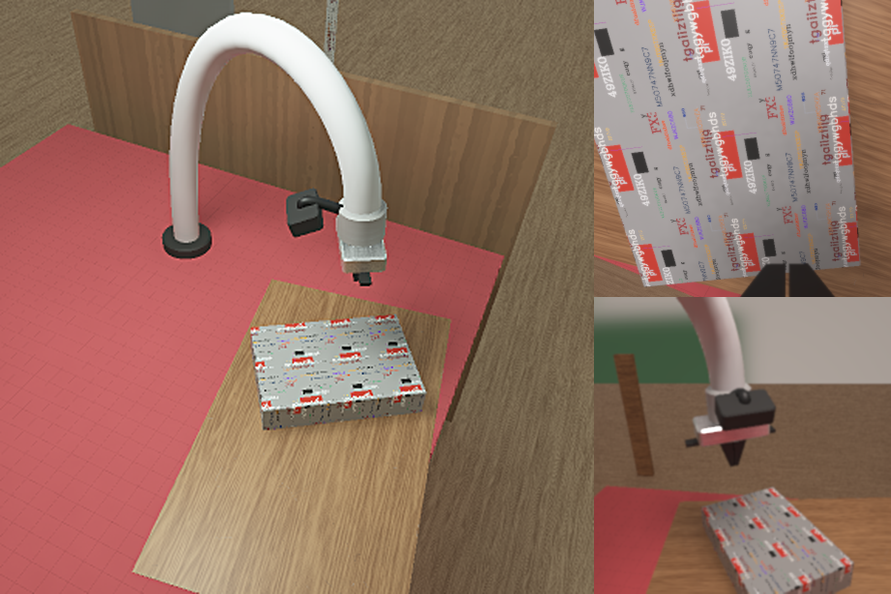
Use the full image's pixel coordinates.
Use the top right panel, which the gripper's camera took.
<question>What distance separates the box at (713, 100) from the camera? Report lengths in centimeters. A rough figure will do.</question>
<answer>22 centimeters</answer>
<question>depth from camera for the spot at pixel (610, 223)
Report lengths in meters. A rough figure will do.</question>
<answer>0.31 meters</answer>
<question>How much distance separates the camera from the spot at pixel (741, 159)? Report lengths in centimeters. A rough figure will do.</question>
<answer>23 centimeters</answer>
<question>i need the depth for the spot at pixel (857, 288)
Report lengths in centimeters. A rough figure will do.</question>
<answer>30 centimeters</answer>
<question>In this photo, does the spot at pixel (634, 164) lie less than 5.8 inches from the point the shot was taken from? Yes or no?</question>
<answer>no</answer>
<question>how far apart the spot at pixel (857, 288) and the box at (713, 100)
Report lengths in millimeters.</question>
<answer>203 millimeters</answer>
